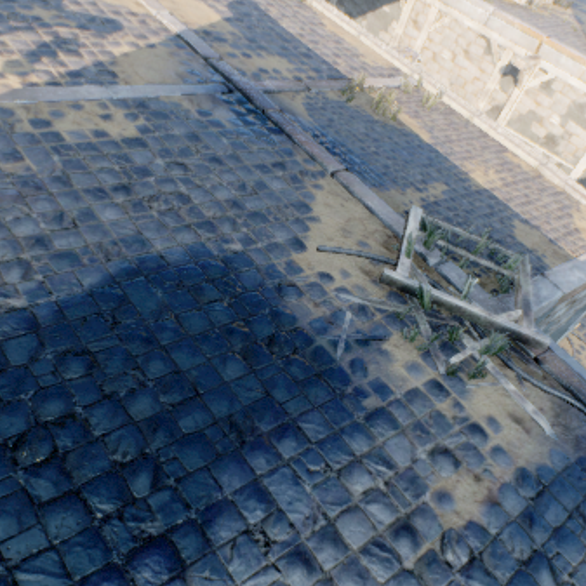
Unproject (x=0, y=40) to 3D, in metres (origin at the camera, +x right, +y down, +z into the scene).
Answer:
(-3.48, -2.98, 6.90)

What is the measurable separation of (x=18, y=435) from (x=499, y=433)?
12.0 feet

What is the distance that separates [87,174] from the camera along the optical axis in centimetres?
551

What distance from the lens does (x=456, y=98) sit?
33.7ft

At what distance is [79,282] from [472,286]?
12.3 feet

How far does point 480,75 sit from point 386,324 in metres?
15.0

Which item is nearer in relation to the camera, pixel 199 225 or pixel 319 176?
pixel 199 225

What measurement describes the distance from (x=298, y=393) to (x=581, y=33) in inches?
781

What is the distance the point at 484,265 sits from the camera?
247 inches

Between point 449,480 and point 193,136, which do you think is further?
point 193,136

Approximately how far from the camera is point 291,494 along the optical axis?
363 centimetres

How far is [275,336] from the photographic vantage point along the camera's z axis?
4.66 m

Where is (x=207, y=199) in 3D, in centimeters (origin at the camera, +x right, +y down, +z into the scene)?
(-87, -94, 581)

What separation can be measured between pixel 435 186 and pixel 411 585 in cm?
548

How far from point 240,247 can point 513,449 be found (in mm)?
3027

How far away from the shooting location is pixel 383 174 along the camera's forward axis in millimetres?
7443

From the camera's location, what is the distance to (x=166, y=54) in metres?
8.02

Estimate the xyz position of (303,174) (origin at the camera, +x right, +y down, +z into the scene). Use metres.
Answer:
(0.13, -1.39, 6.75)

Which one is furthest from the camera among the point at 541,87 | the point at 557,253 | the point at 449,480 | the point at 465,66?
the point at 465,66

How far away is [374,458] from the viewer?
4045 millimetres

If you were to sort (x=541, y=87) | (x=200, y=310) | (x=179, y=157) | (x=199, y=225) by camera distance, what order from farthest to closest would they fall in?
(x=541, y=87) → (x=179, y=157) → (x=199, y=225) → (x=200, y=310)

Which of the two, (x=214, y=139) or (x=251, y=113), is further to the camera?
(x=251, y=113)

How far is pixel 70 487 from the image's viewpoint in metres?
3.25
